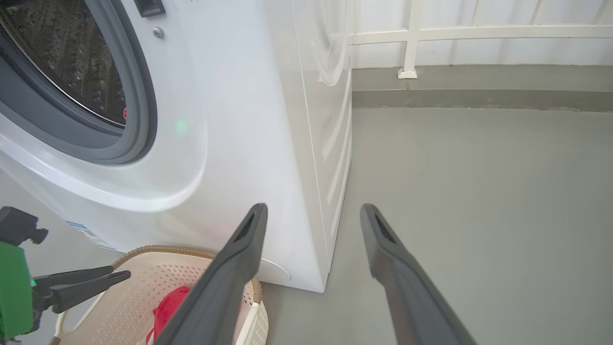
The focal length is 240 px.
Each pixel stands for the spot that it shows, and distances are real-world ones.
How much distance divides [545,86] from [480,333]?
831mm

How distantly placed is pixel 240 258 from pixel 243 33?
5.29 inches

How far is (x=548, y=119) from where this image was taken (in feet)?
2.260

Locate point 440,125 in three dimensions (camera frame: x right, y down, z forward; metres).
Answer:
(0.429, -0.147, 0.741)

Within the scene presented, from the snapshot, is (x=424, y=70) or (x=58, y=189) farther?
(x=424, y=70)

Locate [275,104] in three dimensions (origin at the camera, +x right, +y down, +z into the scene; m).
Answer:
(-0.023, -0.049, 0.172)

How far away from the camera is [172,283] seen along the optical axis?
444mm

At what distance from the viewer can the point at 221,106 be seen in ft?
0.607

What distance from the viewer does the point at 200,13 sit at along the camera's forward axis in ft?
0.461

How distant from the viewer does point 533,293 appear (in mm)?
374

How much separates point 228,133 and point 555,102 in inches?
40.96

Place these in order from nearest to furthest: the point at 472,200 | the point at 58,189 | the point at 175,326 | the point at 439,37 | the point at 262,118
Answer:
the point at 175,326
the point at 262,118
the point at 58,189
the point at 472,200
the point at 439,37

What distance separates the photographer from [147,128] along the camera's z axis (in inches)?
9.78

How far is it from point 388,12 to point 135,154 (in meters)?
0.911

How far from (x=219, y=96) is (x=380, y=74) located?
919mm

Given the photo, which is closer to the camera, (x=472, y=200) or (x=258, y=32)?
(x=258, y=32)

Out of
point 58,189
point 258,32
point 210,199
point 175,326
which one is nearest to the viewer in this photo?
point 175,326

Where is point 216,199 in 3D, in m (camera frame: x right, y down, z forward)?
(-0.108, 0.034, 0.280)

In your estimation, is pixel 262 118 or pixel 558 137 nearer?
pixel 262 118

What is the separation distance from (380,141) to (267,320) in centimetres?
56.4

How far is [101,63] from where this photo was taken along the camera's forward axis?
47.5cm

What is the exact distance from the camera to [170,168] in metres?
0.291

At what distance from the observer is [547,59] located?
0.839 metres
